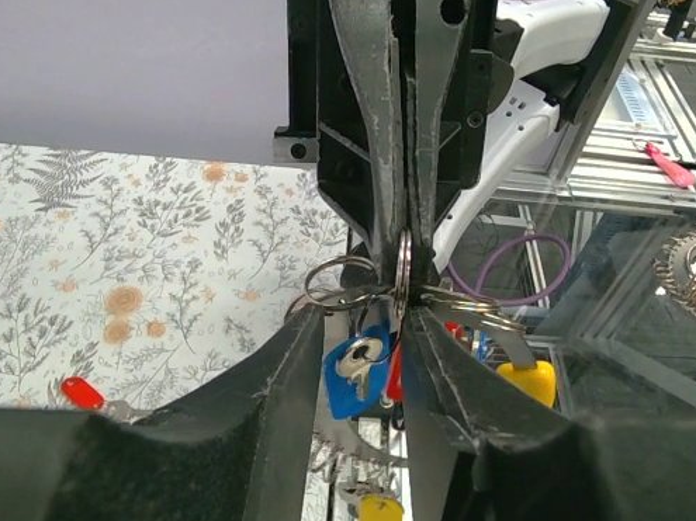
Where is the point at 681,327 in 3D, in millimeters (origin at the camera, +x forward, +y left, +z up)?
(669, -421, -85)

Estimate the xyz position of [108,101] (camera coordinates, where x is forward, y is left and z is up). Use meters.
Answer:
(0.770, 0.333, 0.222)

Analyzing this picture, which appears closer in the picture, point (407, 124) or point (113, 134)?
point (407, 124)

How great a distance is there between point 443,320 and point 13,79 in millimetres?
818

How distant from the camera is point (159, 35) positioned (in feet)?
2.27

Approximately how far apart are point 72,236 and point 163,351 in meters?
0.21

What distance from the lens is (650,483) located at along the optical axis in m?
0.03

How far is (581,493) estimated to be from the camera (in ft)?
0.11

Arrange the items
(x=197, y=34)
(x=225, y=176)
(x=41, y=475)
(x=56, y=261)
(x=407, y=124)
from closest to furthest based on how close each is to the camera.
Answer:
1. (x=41, y=475)
2. (x=407, y=124)
3. (x=56, y=261)
4. (x=197, y=34)
5. (x=225, y=176)

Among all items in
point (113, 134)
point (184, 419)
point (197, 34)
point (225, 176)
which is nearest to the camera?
point (184, 419)

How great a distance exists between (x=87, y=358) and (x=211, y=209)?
0.779ft

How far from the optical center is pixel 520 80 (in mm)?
507

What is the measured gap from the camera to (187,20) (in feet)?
2.21

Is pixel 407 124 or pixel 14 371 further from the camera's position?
pixel 14 371

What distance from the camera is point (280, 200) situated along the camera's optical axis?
2.402ft

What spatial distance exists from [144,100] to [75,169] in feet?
0.43

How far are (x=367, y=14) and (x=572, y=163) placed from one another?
702mm

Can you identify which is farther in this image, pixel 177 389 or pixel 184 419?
pixel 177 389

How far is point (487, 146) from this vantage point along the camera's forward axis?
49.6 cm

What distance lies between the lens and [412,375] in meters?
0.11

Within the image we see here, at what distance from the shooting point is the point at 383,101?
144 mm

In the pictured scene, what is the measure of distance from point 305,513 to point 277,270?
10.86 inches

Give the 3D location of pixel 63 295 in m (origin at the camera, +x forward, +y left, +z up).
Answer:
(0.615, 0.313, -0.039)
